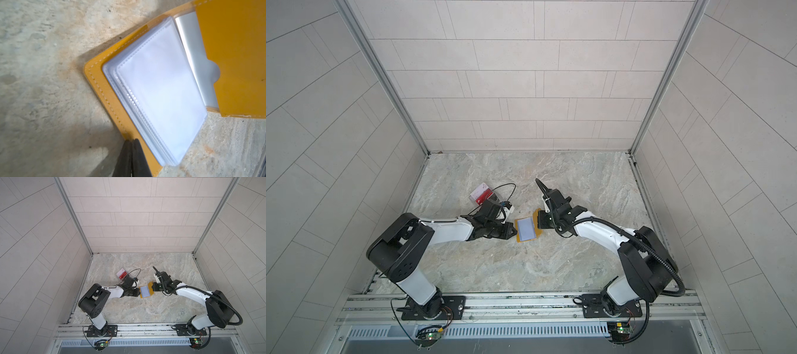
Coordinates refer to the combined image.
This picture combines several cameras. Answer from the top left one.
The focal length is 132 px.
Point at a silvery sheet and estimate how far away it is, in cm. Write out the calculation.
Position in the image: (194, 59)
Endpoints: (185, 13), (217, 102)
Size in the image = √((217 - 185)² + (102 - 13)²) = 95 px
Actual size ≈ 7.9 cm
Distance from the camera = focal length · actual size / size in the image = 132 · 7.9 / 95 = 11.0 cm
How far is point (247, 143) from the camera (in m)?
0.222
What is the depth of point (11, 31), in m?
0.064
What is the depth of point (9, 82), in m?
0.064
